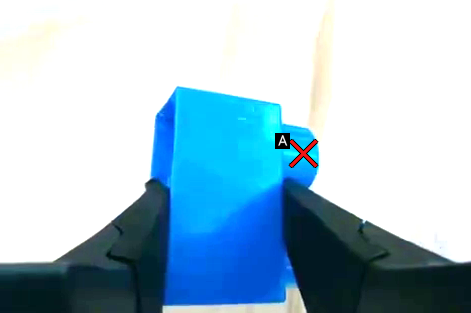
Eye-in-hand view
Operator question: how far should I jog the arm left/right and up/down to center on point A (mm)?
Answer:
Right 28 mm, then up 11 mm.
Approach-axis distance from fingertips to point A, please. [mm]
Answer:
8 mm.
